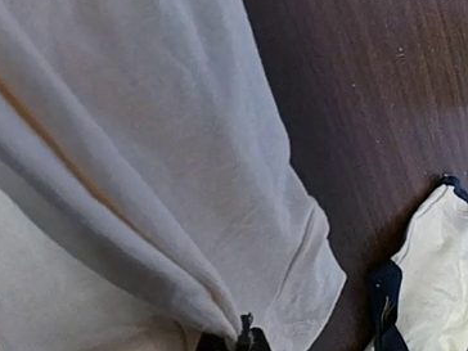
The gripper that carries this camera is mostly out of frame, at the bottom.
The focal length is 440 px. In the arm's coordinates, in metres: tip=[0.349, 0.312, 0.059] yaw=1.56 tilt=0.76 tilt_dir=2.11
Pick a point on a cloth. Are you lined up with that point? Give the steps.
Cloth: pixel (431, 292)
Spot straight below the gripper: (200, 324)
Error right in the image: about 0.187 m
Error up in the image: about -0.067 m (as if seen from straight overhead; perspective puts the point's pixel above the landing spot)
Image right, in the arm's axes = (cos(yaw), sin(yaw)) = (cos(1.56), sin(1.56)) = (0.011, 1.000)
Image up, in the arm's axes = (-sin(yaw), cos(yaw)) = (-1.000, 0.011)
Move = error right * image right + error up * image up = 0.187 * (0.011, 1.000) + (-0.067) * (-1.000, 0.011) = (0.069, 0.186) m
Target = tip + move = (0.349, 0.312) + (0.069, 0.186) = (0.418, 0.498) m
Distance to move = sqrt(0.069^2 + 0.186^2) = 0.198 m
Lined up (within 0.02 m)? 0.198 >= 0.02, so no
